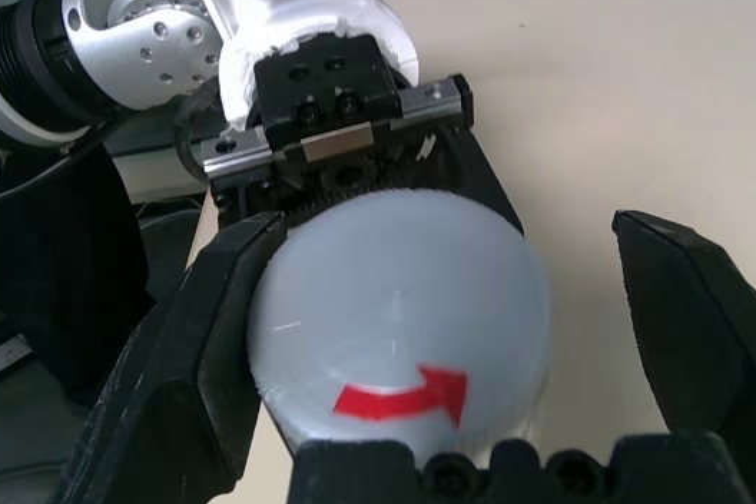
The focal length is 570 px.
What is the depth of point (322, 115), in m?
0.15
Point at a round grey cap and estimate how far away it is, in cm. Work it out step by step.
Location: (401, 315)
Endpoints: (248, 327), (551, 327)
Size in pixels = 551 - 248 = 303 px
Real size ≈ 5.0 cm
Distance from the camera = focal length · real size / size in pixels = 570 · 5.0 / 303 = 9.4 cm
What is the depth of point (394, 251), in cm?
9.9
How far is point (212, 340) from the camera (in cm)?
7.9
